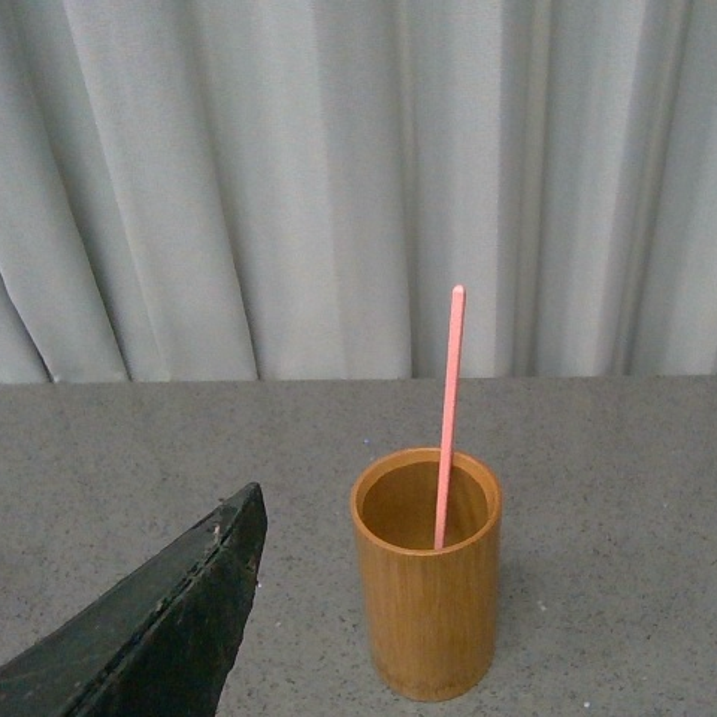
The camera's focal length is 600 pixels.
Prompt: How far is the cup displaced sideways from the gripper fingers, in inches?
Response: 0.7 inches to the left

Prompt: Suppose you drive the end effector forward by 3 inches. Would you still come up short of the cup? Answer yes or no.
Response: yes

